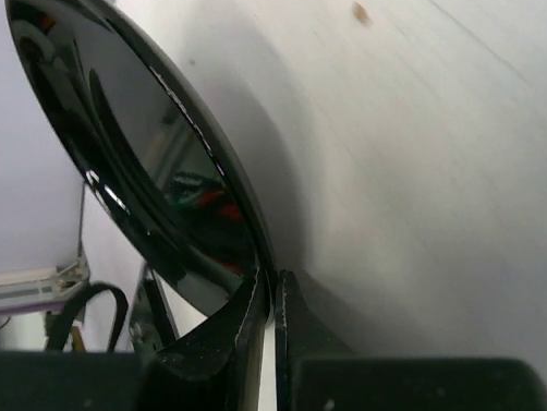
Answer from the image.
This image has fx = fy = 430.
Question: Could you figure out which of the spot at pixel x=250, y=354 and the spot at pixel x=410, y=208 is farther away?
Answer: Farther: the spot at pixel x=410, y=208

Question: Distance of the spot at pixel x=234, y=298 from the lens?
Answer: I'd estimate 11.4 centimetres.

Question: Estimate the camera's range to the spot at pixel x=397, y=280.
Answer: It's roughly 11.3 centimetres from the lens.

